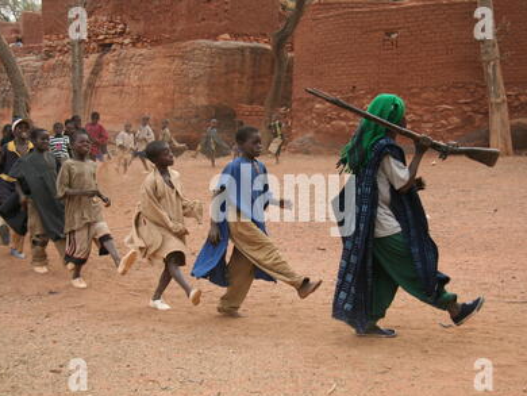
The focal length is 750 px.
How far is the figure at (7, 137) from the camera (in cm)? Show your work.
Edge pixels: (6, 124), (1, 147)
Real size ≈ 26.6 cm
Size in the image = sqrt((6 - 1)^2 + (147 - 124)^2) = 24 px
Depth = focal length * real size / size in the image = 750 * 26.6 / 24 = 831.2 cm
